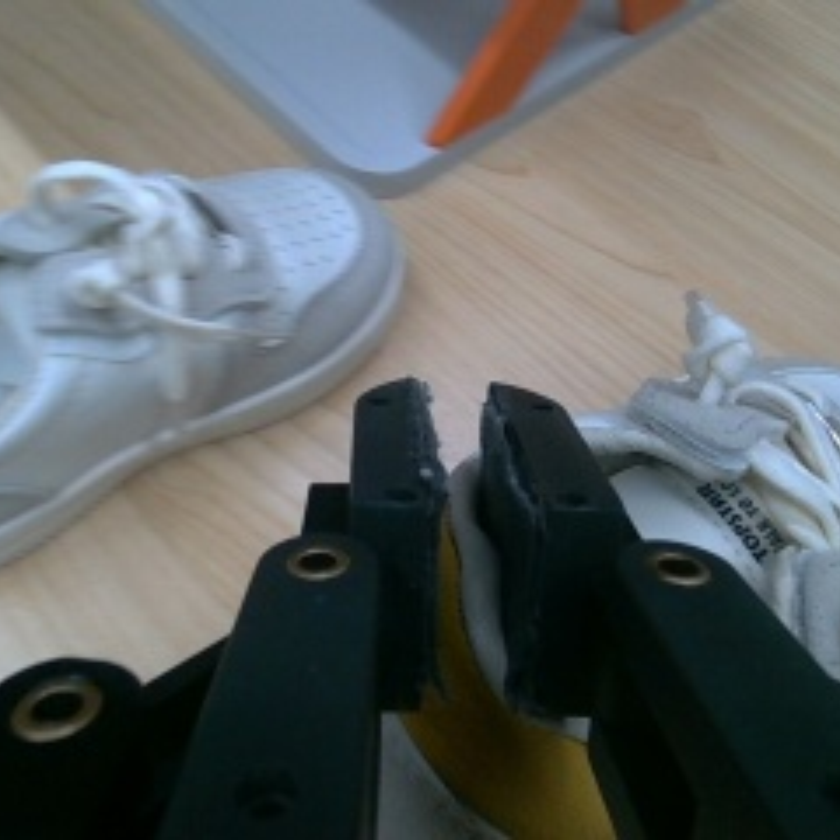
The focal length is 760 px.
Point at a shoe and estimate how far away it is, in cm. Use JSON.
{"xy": [110, 323], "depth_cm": 15.9}
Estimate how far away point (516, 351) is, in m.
0.24
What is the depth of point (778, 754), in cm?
5.1
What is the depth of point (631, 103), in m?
0.30
